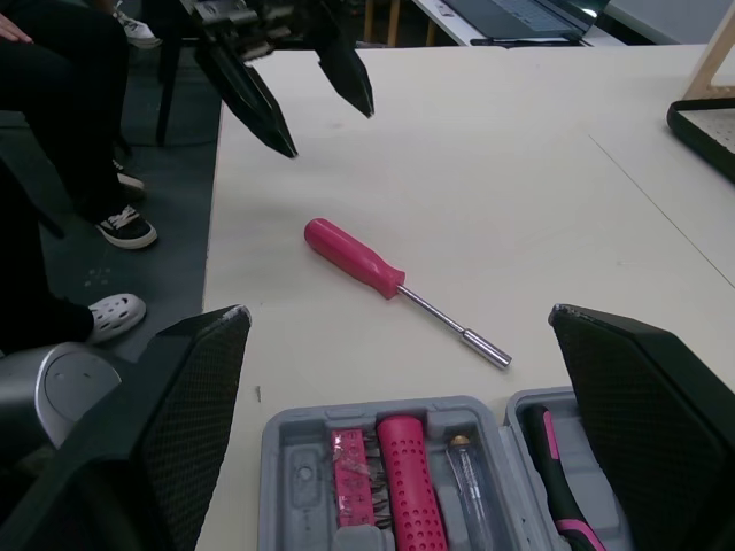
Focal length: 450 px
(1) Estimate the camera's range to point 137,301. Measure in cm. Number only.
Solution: 108.6
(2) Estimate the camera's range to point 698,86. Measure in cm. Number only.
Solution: 47.7
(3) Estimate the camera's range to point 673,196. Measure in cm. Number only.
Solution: 40.8
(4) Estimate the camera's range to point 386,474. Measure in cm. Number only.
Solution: 22.2
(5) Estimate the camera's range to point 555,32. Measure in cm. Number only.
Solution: 91.7
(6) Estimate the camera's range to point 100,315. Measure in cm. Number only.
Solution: 103.7
